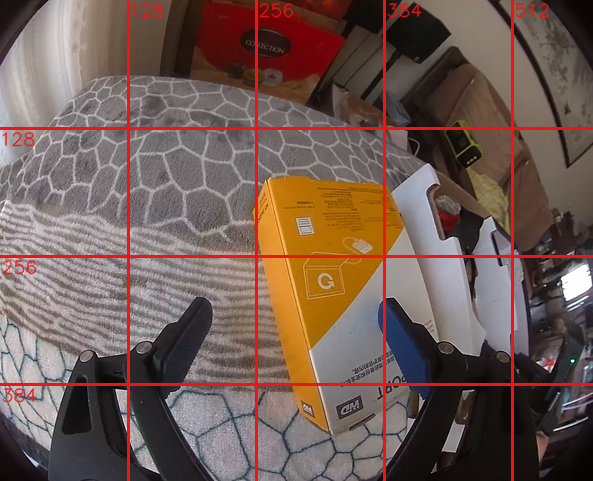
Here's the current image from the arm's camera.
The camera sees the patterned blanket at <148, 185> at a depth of 13.4 cm.
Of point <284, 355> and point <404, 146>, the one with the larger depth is point <404, 146>.
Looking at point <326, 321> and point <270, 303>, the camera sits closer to point <326, 321>.
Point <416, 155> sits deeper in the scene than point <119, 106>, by 53.5 cm.
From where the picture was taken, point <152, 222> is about 12.6 cm away.
